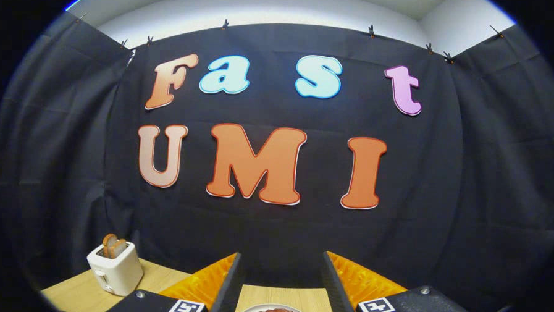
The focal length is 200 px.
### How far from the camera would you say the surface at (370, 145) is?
69.2 cm

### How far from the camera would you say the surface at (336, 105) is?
71.5 cm

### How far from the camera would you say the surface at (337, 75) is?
72.2 cm

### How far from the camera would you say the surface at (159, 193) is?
78.4 cm

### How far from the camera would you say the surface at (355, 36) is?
72.6 cm

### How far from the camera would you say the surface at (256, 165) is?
73.6 cm

